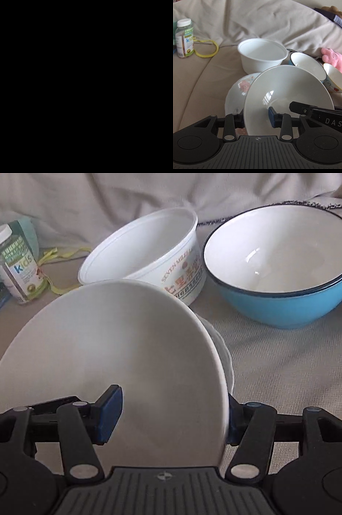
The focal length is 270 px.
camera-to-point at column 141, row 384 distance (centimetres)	16.6
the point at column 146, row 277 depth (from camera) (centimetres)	24.0
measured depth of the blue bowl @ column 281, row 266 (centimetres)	25.1
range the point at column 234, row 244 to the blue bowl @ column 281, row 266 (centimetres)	5.3
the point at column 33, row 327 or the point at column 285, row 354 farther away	point at column 285, row 354
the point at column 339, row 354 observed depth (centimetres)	19.6
